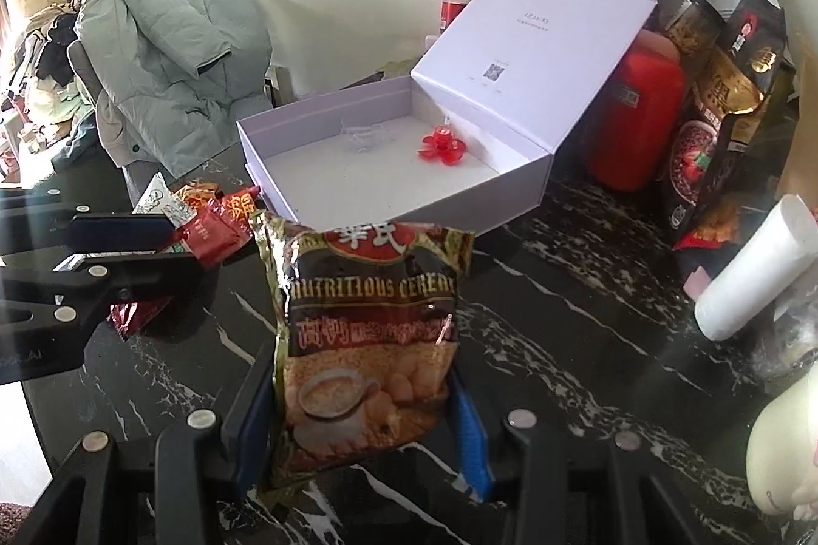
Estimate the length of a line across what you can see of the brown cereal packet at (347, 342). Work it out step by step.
True size ≈ 4.8 cm
Edges: (276, 348), (457, 335)
Size in the image = √((457 − 276)² + (348 − 335)²) = 181 px
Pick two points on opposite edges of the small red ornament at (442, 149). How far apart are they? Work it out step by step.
True size ≈ 4.2 cm
Edges: (428, 134), (455, 163)
Size in the image = √((455 − 428)² + (163 − 134)²) = 40 px
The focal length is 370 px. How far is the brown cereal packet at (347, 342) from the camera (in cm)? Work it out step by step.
Depth = focal length × true size / size in the image = 370 × 4.8 / 181 = 9.8 cm
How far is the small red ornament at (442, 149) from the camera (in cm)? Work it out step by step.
Depth = focal length × true size / size in the image = 370 × 4.2 / 40 = 38.9 cm
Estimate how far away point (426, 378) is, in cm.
9.4
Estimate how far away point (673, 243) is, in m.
0.28
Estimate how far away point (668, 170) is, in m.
0.28
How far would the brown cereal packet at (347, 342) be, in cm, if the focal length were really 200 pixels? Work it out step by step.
Depth = focal length × true size / size in the image = 200 × 4.8 / 181 = 5.3 cm
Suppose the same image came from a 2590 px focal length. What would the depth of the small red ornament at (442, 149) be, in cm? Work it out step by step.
Depth = focal length × true size / size in the image = 2590 × 4.2 / 40 = 271.9 cm
